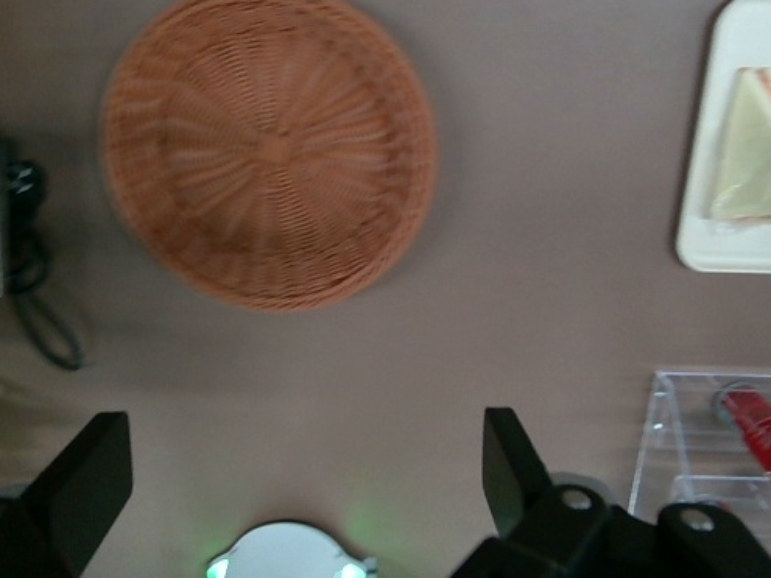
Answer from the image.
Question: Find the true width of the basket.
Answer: roughly 290 mm

